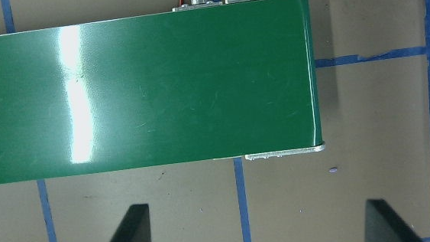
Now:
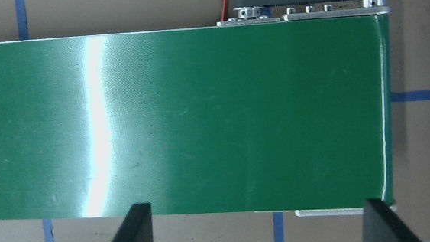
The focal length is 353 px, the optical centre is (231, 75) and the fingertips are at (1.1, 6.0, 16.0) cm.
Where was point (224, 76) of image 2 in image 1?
[180, 51]
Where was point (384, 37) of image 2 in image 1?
[306, 13]
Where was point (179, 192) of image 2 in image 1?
[147, 147]
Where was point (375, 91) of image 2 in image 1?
[301, 55]
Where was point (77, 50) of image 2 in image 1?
[55, 39]
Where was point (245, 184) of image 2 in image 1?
[201, 138]
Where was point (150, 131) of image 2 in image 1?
[122, 99]
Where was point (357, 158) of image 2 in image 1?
[292, 109]
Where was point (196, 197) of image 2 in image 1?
[162, 150]
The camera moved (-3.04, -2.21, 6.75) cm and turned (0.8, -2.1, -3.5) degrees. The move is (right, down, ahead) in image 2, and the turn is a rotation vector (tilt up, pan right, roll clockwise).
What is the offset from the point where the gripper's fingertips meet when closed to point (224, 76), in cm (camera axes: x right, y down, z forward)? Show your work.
Match in image 1: (180, 51)
Lens distortion: small
Corrected for the turn = (180, 51) rotated by (-0.8, 2.1, 3.5) degrees = (195, 53)
Disparity in x = 195 − 224 = -29 px
Pixels from centre = 195 − 231 = -36 px
Depth = (focal length × move right − pixels from centre × move ahead) / disparity = (353 × (-3.04) − (-36) × 6.75) / (-29) = (-1073.12 − (-243)) / (-29) = -830.12 / (-29) = 28.6 cm
Right of the camera = (x − centre x) × depth / focal length = (224 − 231) × 28.6 / 353 = -0.6 cm
Down from the camera = (y − centre y) × depth / focal length = (76 − 75) × 28.6 / 353 = 0.1 cm
Offset = (right, down, depth) − fingertips = (-0.6, 0.1, 28.6) − (1.1, 6.0, 16.0) = (-1.7, -5.9, 12.6) cm
Is that point where the fingertips would close? no
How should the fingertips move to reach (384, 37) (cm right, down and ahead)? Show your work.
Match in image 1: (306, 13)
Lens distortion: small
Corrected for the turn = (306, 13) rotated by (-0.8, 2.1, 3.5) degrees = (323, 23)
Disparity in x = 323 − 384 = -61 px
Pixels from centre = 323 − 231 = 92 px
Depth = (focal length × move right − pixels from centre × move ahead) / disparity = (353 × (-3.04) − 92 × 6.75) / (-61) = (-1073.12 − 621) / (-61) = -1694.12 / (-61) = 27.8 cm
Right of the camera = (x − centre x) × depth / focal length = (384 − 231) × 27.8 / 353 = 12.0 cm
Down from the camera = (y − centre y) × depth / focal length = (37 − 75) × 27.8 / 353 = -3.0 cm
Offset = (right, down, depth) − fingertips = (12.0, -3.0, 27.8) − (1.1, 6.0, 16.0) = (10.9, -9.0, 11.8) cm
Is that point where the fingertips would close? no
